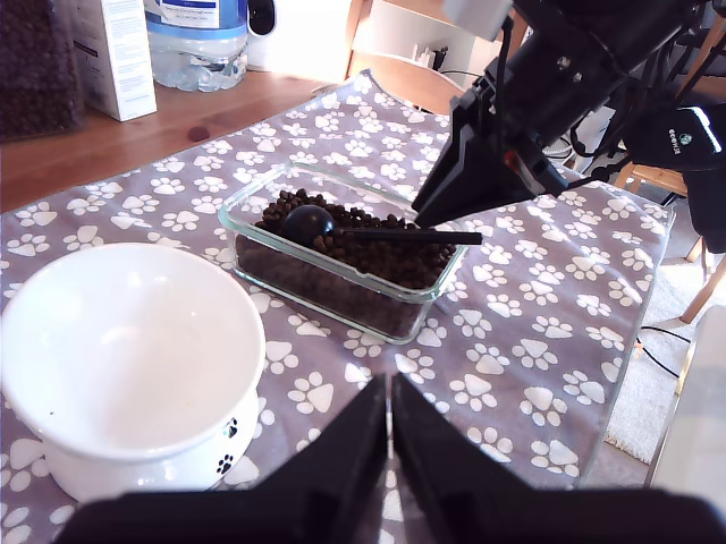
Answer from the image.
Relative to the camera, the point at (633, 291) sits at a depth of 19.4 in.
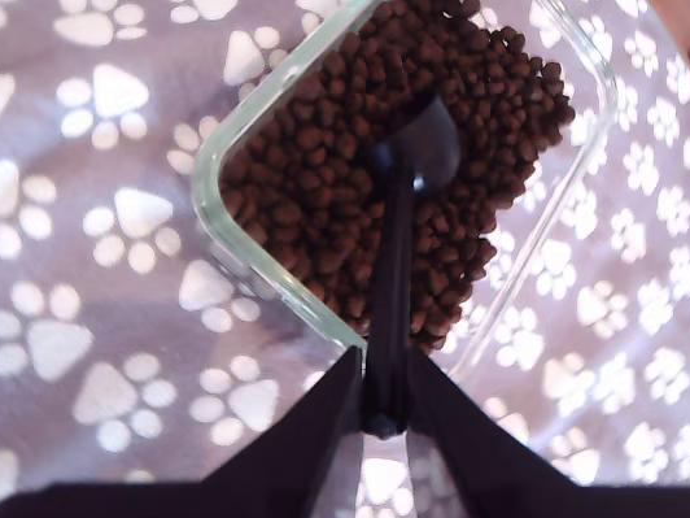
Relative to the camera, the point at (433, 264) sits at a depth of 9.0 in.
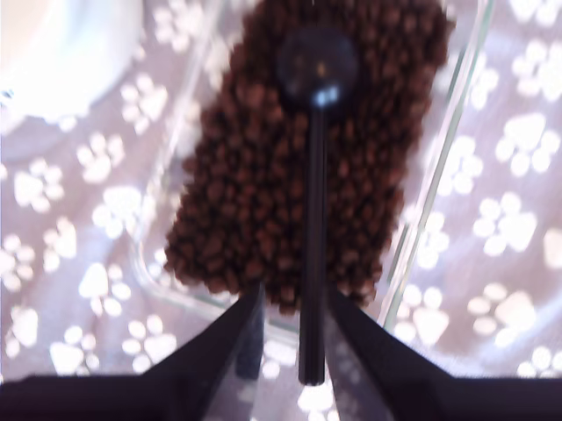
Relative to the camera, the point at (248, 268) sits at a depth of 7.1 in.
